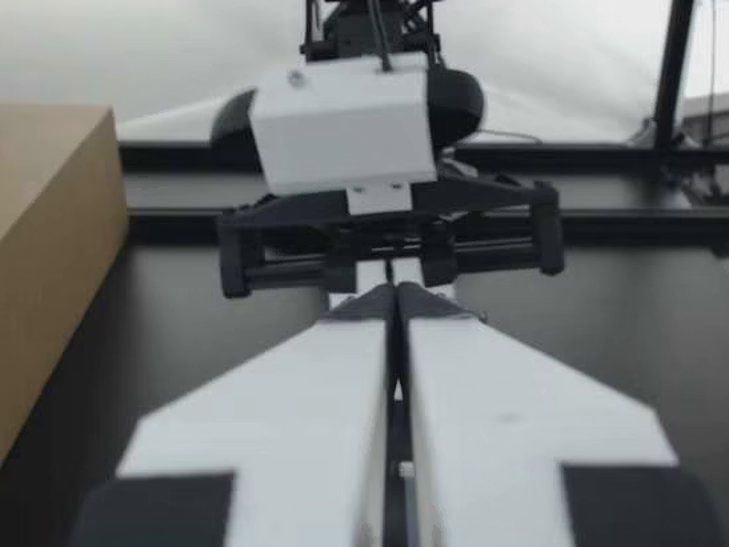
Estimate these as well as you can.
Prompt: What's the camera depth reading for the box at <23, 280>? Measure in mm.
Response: approx. 550 millimeters

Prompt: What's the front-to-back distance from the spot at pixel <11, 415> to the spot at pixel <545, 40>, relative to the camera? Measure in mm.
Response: approx. 425 millimeters

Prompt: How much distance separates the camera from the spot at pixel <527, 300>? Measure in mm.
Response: approx. 676 millimeters

